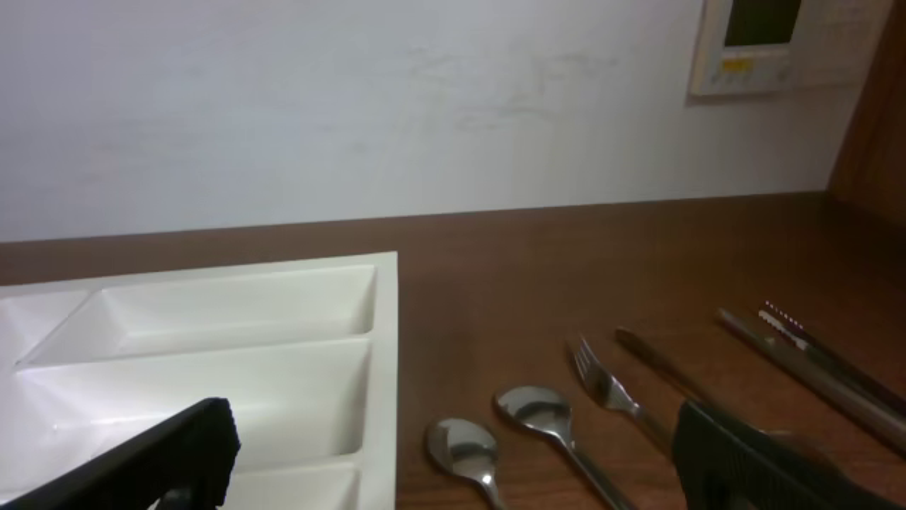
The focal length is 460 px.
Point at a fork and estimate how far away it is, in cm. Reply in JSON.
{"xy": [605, 390], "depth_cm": 32.7}
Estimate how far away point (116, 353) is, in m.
0.388
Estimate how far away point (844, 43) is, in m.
0.535
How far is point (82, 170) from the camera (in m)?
0.573
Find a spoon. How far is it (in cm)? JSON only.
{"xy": [460, 444], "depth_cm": 29.4}
